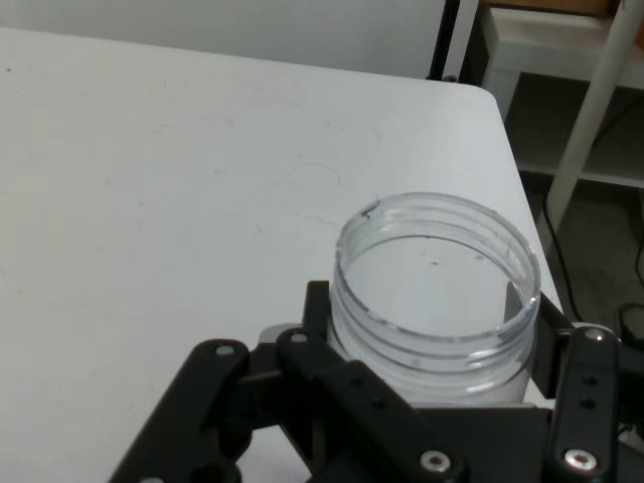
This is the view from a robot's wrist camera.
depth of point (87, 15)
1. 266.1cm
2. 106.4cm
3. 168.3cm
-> 2.
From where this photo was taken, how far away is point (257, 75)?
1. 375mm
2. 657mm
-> 2.
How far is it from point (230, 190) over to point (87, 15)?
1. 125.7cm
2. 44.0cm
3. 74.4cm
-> 3.
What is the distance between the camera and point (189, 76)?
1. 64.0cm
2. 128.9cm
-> 1.
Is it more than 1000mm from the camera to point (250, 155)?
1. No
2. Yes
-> 1.
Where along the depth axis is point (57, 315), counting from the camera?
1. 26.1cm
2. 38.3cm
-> 2.
